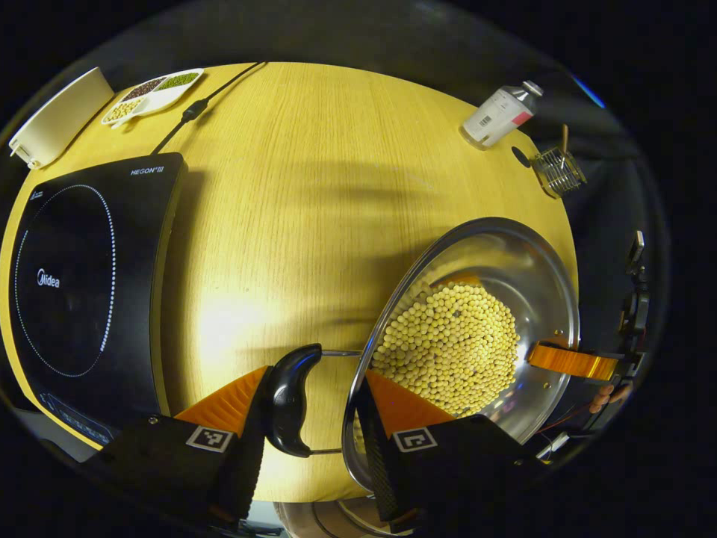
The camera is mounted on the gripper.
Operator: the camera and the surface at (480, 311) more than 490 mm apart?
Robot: no
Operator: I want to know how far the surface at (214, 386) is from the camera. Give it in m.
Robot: 0.149 m
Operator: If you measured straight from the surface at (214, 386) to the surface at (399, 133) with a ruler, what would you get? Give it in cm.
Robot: 36.5 cm
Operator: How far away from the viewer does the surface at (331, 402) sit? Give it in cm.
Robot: 18.1 cm
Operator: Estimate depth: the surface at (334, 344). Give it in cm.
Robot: 18.7 cm
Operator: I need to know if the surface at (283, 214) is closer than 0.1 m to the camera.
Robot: no
